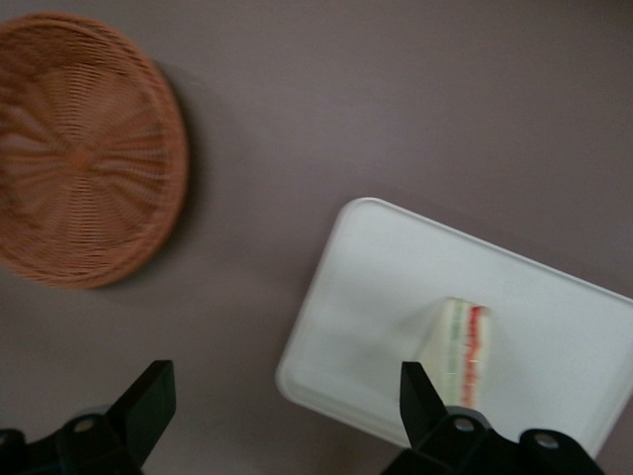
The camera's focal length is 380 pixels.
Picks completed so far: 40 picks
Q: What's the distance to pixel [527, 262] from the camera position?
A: around 430 millimetres
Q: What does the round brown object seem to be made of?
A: Woven wicker or rattan.
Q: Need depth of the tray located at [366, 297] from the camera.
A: around 453 millimetres
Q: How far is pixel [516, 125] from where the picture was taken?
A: around 414 millimetres
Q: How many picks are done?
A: 40 picks have been completed so far.
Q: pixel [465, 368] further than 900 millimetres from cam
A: no
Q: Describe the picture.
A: A round brown woven basket and a white tray holding what looks like a sandwich sit on a grayish surface, with black gripper fingers at the bottom edge.
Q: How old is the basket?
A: The photo can't show how old the basket is.
